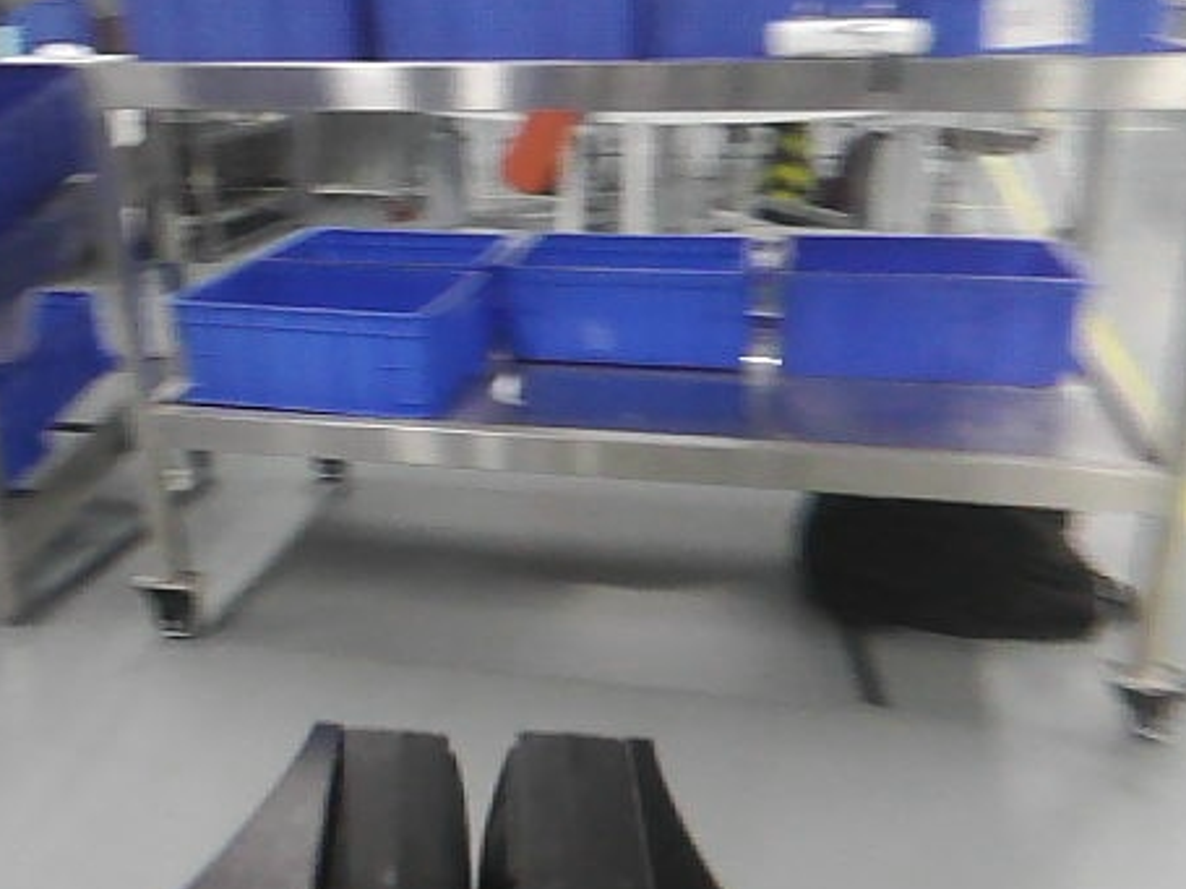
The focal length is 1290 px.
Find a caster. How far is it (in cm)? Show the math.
Location: (1153, 692)
Opposite edges: (1131, 725), (1171, 667)
Span in pixels = sqrt((1171 - 1131)^2 + (725 - 667)^2) = 70 px
True span ≈ 9.6 cm
Depth = focal length * true span / span in pixels = 1290 * 9.6 / 70 = 176.9 cm
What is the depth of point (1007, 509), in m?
2.124
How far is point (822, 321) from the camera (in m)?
2.064
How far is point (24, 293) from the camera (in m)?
2.156
